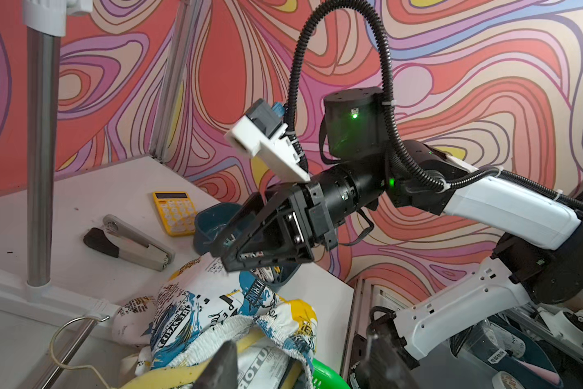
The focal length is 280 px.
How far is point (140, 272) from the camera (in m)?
0.514
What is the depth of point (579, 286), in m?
0.360
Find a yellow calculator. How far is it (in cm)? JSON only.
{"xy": [175, 203], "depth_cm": 68.7}
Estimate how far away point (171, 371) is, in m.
0.278
